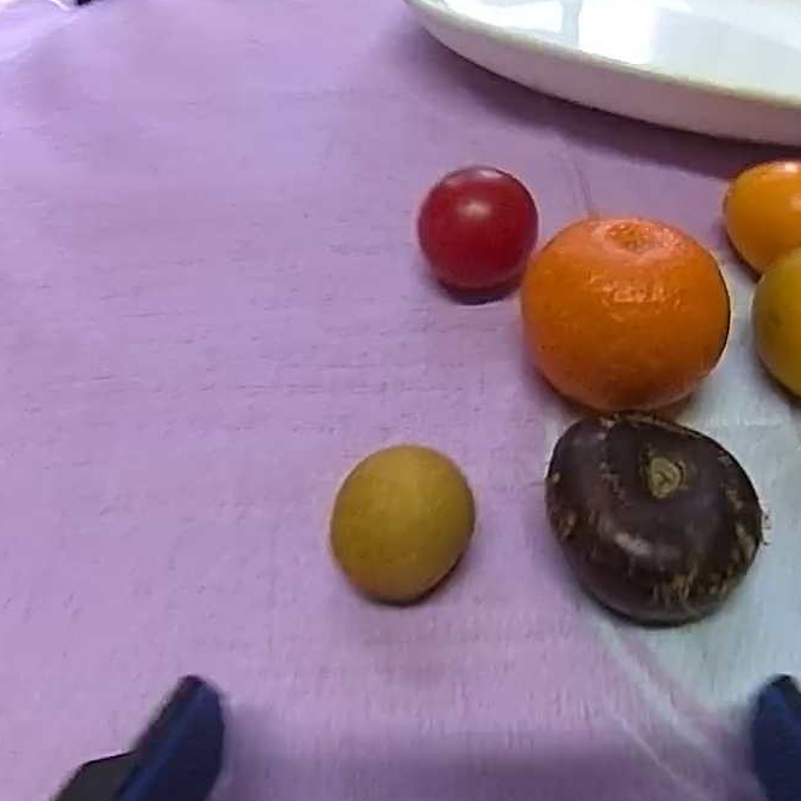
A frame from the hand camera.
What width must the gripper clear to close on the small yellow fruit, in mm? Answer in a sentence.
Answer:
Side to side, the width of the small yellow fruit is about 28 mm.
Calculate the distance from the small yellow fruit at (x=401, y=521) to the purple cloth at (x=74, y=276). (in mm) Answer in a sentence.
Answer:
Going straight from the small yellow fruit to the purple cloth covers 143 mm.
